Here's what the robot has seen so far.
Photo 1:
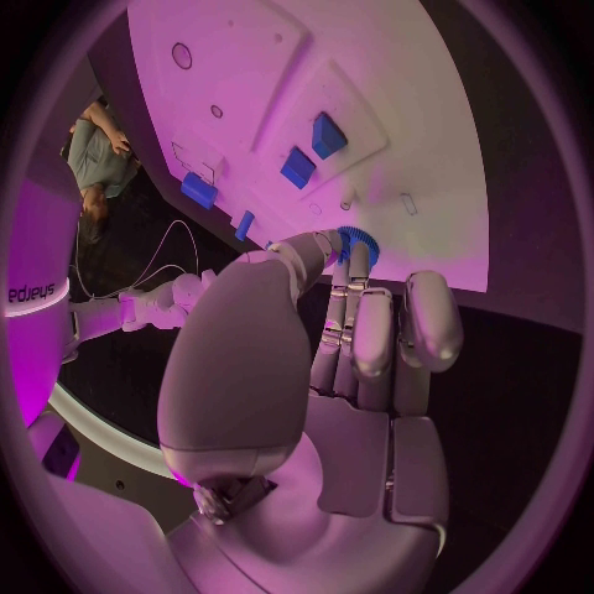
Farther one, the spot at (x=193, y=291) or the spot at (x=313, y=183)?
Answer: spot at (x=193, y=291)
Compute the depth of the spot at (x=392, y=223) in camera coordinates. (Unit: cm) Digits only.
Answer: 13.8
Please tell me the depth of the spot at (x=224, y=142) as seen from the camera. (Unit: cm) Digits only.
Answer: 14.3
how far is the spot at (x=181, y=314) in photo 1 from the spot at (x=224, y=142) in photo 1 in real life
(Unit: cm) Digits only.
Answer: 33.8
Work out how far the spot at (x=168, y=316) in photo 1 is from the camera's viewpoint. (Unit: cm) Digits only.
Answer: 34.8
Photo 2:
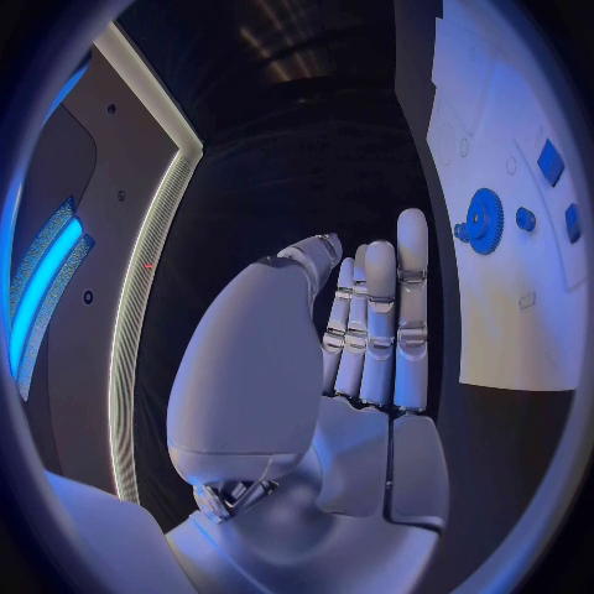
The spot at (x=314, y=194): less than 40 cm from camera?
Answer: No
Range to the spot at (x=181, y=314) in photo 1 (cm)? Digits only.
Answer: 35.0
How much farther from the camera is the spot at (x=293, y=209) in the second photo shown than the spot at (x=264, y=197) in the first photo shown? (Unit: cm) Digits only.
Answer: 68.5
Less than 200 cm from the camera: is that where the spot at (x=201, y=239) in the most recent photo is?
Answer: Yes
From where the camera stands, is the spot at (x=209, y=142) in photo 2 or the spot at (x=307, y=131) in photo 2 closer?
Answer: spot at (x=307, y=131) in photo 2
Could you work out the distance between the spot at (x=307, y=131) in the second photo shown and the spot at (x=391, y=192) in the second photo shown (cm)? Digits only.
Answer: 74.3
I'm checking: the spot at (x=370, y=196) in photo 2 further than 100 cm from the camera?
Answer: No
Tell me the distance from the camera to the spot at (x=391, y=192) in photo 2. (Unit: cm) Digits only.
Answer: 76.6
